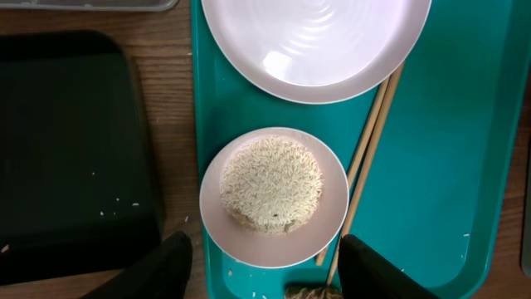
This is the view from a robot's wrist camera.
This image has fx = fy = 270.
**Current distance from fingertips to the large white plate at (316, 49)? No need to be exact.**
7 in

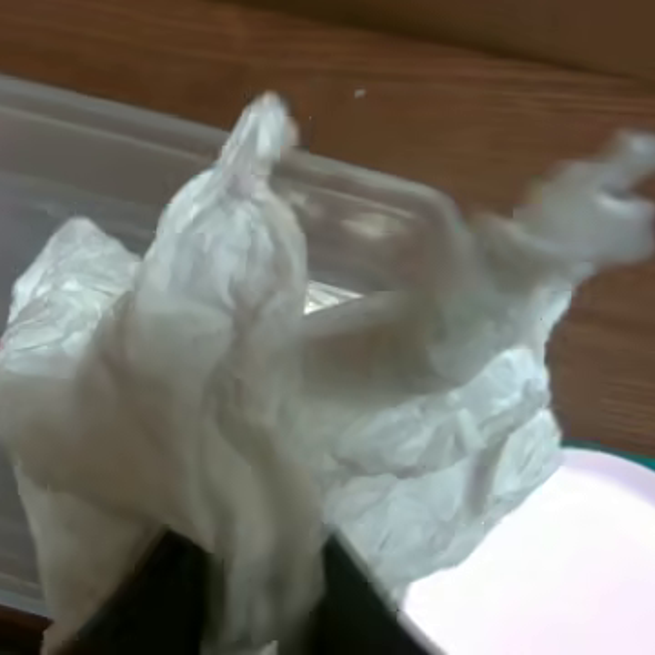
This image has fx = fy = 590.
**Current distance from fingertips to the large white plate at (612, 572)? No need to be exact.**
11 in

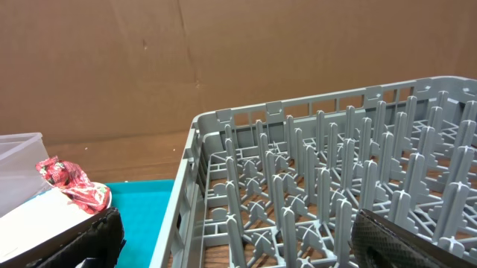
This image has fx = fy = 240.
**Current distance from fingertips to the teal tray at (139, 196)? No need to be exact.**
15 in

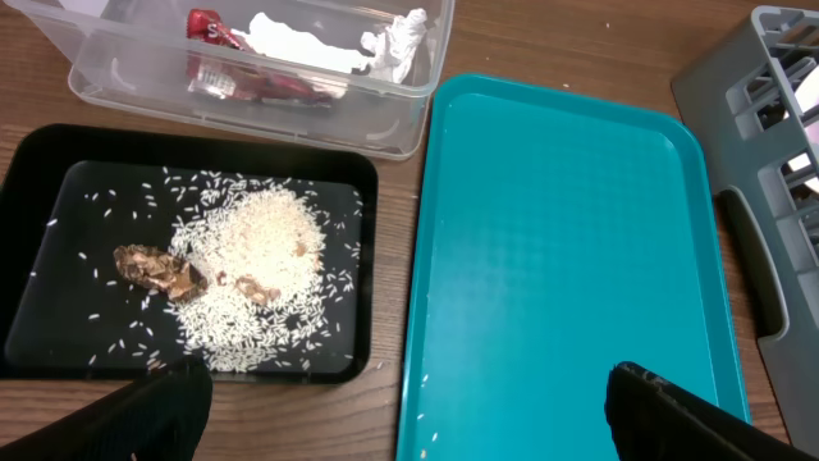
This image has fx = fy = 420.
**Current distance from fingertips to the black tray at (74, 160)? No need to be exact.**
15 in

